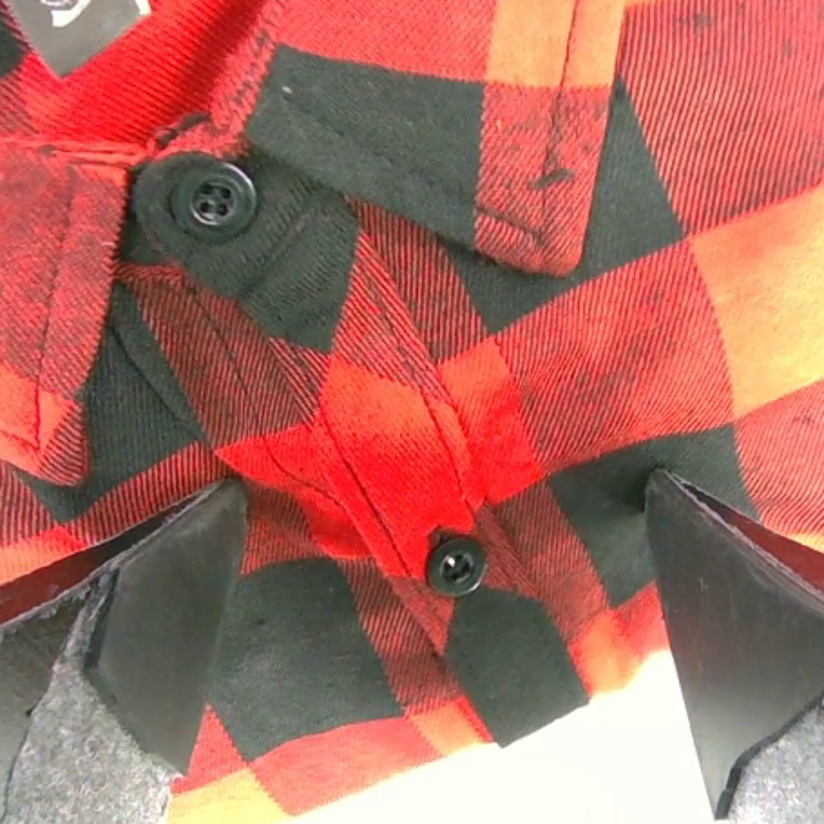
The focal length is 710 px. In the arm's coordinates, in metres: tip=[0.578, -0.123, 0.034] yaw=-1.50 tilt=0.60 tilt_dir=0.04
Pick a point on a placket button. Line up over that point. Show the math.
Placket button: pixel (455, 565)
Spot straight below the gripper: (442, 491)
Error right in the image ≈ 0.003 m
Error up in the image ≈ -0.015 m
Image right, in the arm's axes = (cos(yaw), sin(yaw)) = (cos(-1.50), sin(-1.50)) = (0.071, -0.997)
Image up, in the arm's axes = (-sin(yaw), cos(yaw)) = (0.997, 0.071)
Move = error right * image right + error up * image up = 0.003 * (0.071, -0.997) + (-0.015) * (0.997, 0.071) = (-0.015, -0.004) m
Goal = tip + move = (0.578, -0.123) + (-0.015, -0.004) = (0.563, -0.127) m
Distance to move = sqrt((-0.015)^2 + (-0.004)^2) = 0.016 m
Lined up before moving (within 0.02 m)? 0.016 < 0.02, so yes
